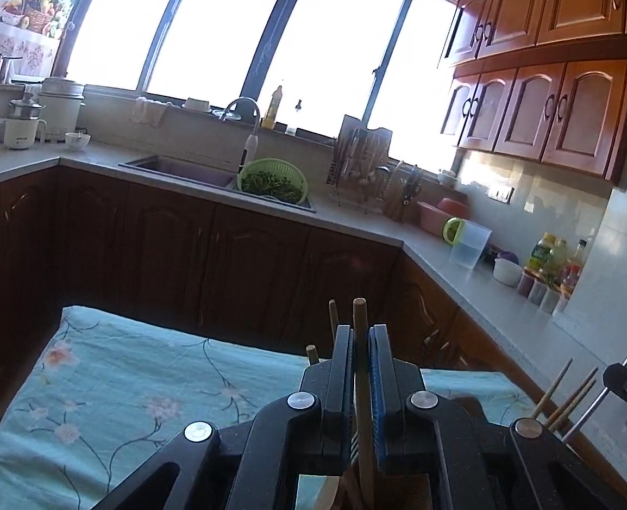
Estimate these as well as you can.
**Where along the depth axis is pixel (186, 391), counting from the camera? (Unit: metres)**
0.352 metres

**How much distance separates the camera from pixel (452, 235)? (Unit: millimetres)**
1332 millimetres

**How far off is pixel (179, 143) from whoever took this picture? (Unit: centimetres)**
165.3 centimetres

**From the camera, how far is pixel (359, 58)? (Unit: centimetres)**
179.5 centimetres

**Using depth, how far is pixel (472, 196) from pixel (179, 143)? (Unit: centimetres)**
172.0 centimetres

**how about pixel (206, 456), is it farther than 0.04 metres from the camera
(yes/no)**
Yes

